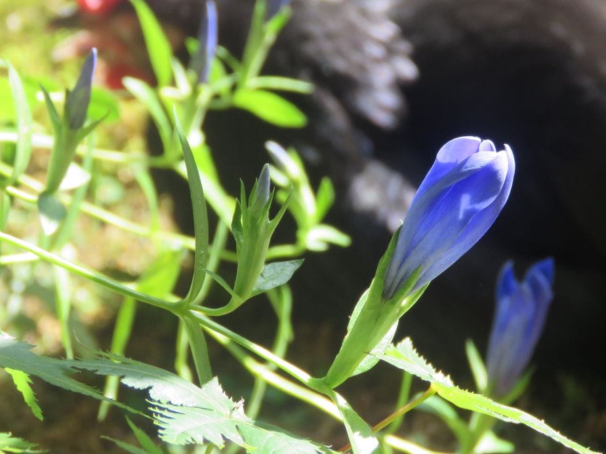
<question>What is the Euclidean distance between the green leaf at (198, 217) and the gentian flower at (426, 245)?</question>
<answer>0.047 m</answer>
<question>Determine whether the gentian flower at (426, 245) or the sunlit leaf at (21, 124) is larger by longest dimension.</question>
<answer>the gentian flower</answer>
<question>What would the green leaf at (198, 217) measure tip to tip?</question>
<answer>0.035 m</answer>
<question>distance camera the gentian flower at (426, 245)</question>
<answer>0.263 m</answer>
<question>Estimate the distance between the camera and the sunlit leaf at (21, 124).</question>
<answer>0.324 m</answer>
